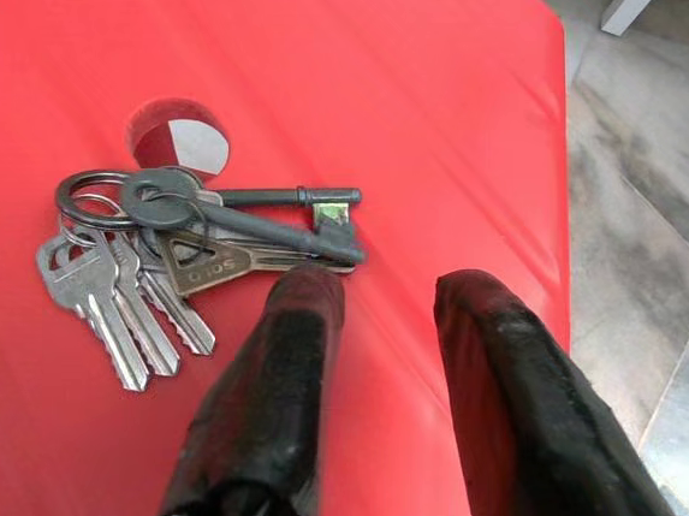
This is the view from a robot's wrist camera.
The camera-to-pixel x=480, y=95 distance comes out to 167 mm.
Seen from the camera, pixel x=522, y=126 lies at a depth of 164 mm.
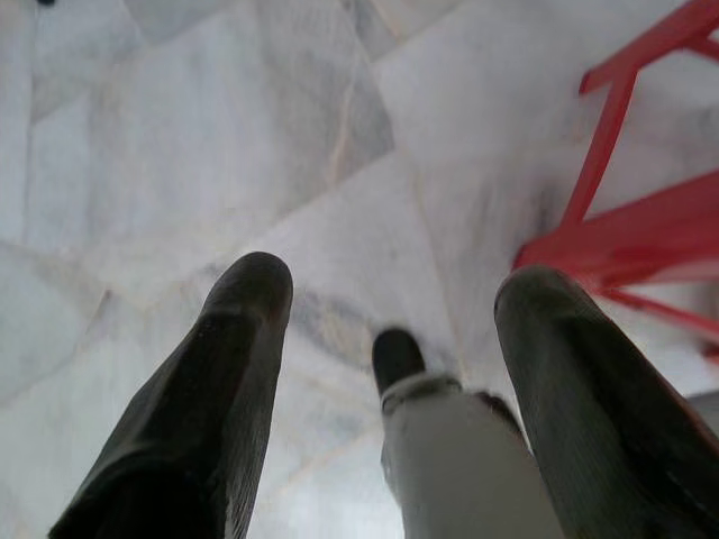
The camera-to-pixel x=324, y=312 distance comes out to 642 mm.
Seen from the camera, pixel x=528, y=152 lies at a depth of 649 mm.
